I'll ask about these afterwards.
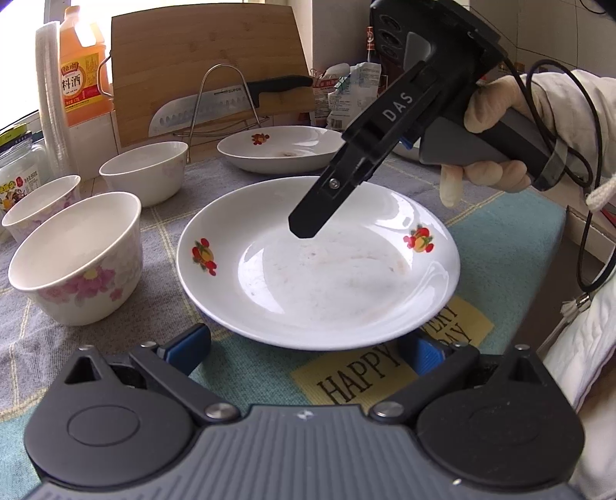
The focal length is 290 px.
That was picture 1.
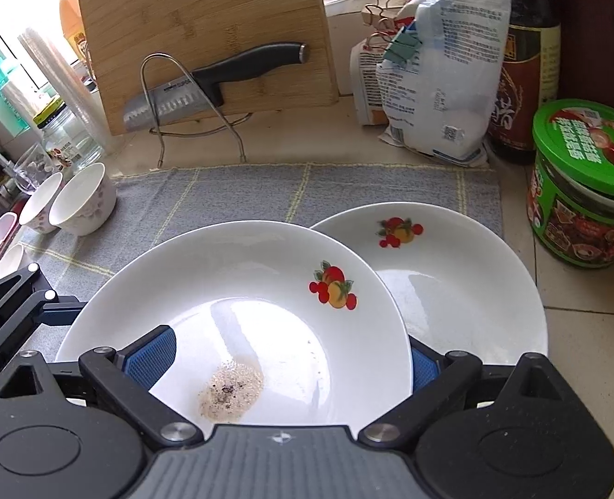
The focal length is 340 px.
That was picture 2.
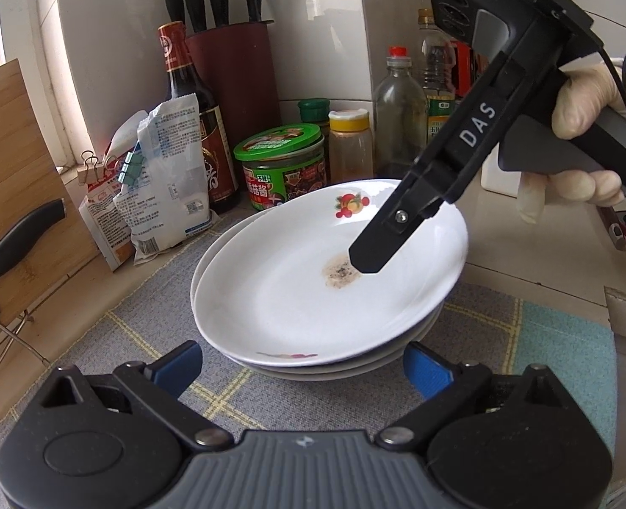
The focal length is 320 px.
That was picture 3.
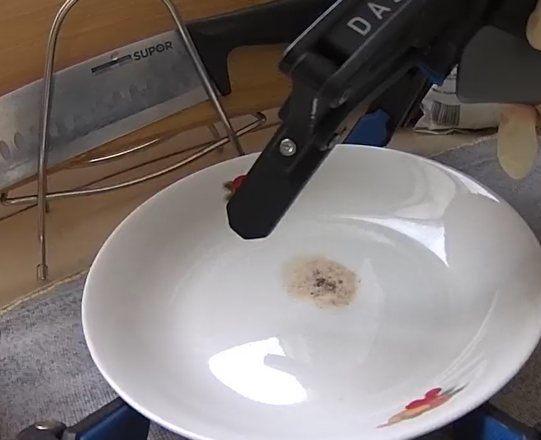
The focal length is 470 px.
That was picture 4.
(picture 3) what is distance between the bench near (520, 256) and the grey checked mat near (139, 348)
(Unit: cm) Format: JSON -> {"estimate_cm": 34.6}
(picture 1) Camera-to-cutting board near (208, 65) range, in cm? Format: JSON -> {"estimate_cm": 36.6}
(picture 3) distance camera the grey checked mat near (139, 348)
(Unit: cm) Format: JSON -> {"estimate_cm": 21.4}
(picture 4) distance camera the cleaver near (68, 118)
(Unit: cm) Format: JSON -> {"estimate_cm": 23.4}
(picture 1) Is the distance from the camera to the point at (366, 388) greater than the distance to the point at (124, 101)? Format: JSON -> {"estimate": false}
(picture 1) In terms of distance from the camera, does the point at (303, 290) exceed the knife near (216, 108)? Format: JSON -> {"estimate": false}
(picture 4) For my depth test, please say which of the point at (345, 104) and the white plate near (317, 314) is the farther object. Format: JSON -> {"estimate": "white plate near (317, 314)"}
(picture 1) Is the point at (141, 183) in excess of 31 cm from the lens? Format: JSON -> {"estimate": false}
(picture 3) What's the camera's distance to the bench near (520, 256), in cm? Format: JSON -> {"estimate_cm": 25.4}
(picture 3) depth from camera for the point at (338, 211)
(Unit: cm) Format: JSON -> {"estimate_cm": 24.8}
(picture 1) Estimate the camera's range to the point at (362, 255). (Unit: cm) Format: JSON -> {"estimate_cm": 20.0}
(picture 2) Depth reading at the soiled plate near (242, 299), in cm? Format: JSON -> {"estimate_cm": 16.7}
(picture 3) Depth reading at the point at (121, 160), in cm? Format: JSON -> {"estimate_cm": 29.6}
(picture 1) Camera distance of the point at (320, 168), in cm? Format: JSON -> {"estimate_cm": 33.9}
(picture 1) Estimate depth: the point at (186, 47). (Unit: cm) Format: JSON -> {"estimate_cm": 33.9}
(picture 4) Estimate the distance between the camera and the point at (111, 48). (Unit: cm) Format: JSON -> {"estimate_cm": 24.0}
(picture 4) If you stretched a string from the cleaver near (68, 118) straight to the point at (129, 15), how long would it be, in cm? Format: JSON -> {"estimate_cm": 6.8}
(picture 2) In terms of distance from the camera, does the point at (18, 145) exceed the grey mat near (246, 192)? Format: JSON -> {"estimate": true}
